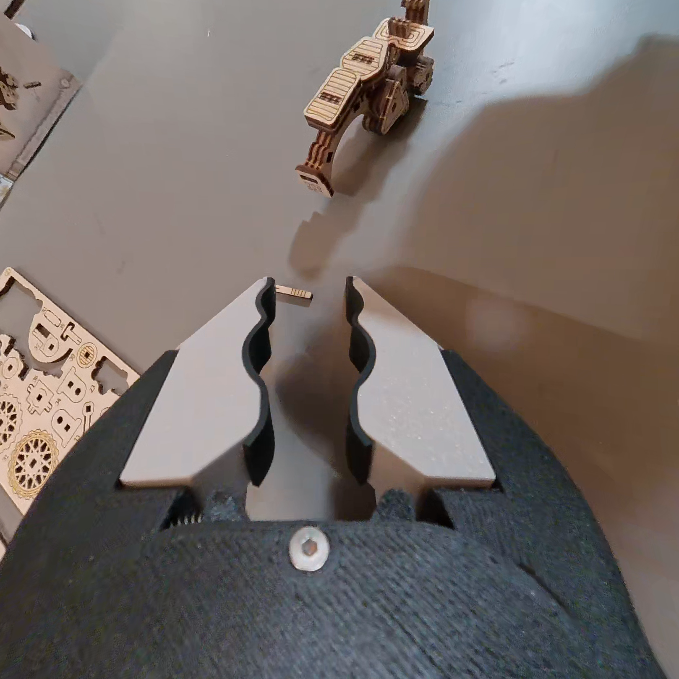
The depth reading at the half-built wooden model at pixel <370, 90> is 135 mm.
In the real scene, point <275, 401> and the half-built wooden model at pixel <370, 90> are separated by 138 mm, point to point.
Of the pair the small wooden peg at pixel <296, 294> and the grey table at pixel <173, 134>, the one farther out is the grey table.
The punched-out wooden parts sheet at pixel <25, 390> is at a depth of 182 mm.
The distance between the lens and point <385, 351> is 96 mm.
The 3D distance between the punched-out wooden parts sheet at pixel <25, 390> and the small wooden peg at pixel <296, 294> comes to 169 mm.
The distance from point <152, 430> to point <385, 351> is 61 mm.
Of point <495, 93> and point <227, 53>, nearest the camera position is point <495, 93>.
